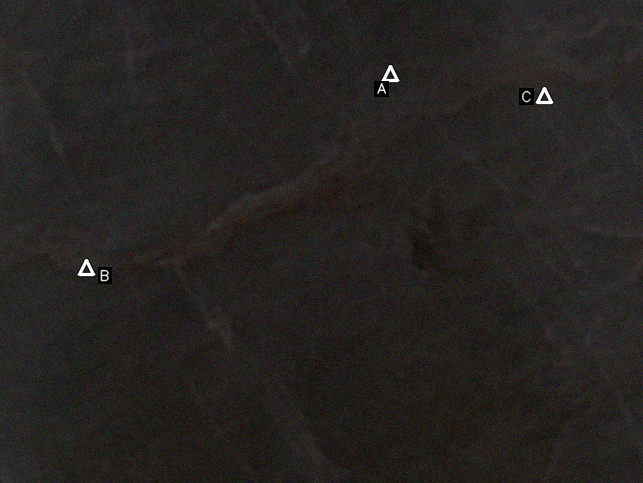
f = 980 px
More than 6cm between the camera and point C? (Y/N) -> Y
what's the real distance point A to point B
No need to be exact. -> 3cm
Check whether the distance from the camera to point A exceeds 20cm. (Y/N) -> N
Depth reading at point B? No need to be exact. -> 8cm
